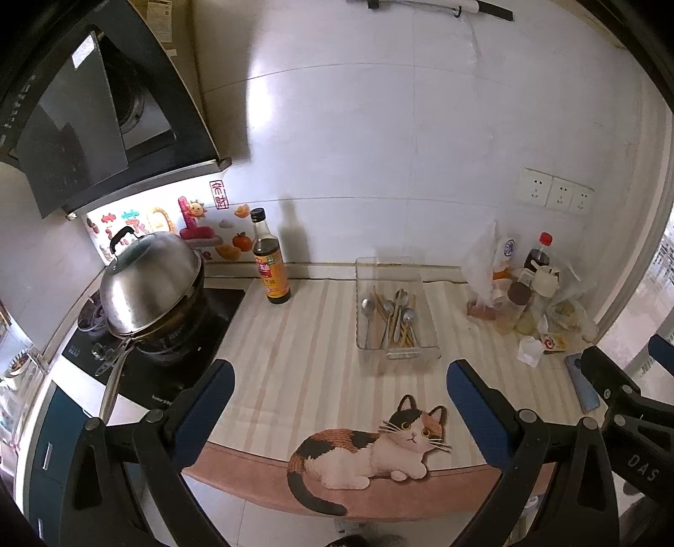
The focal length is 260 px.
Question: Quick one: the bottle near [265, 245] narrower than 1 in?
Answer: no

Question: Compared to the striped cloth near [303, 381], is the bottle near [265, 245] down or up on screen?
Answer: up

